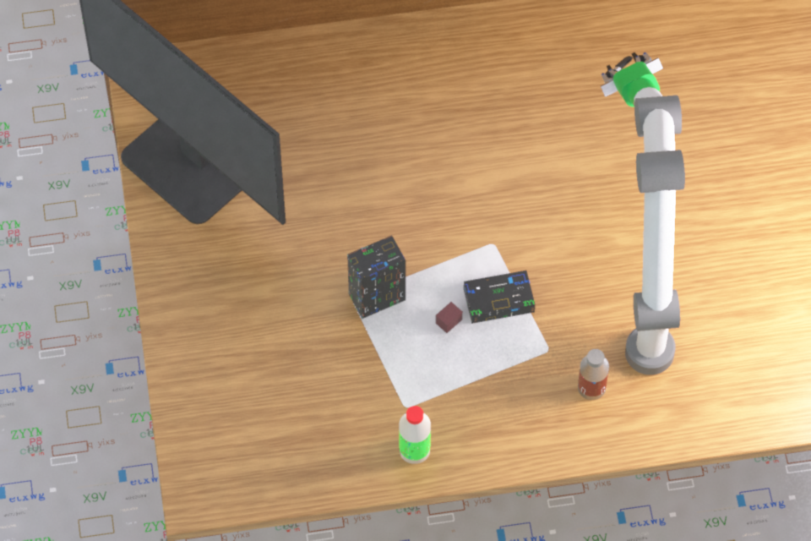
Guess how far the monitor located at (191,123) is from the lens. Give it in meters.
5.28
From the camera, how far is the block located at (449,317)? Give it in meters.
5.27
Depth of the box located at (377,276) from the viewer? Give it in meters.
5.19
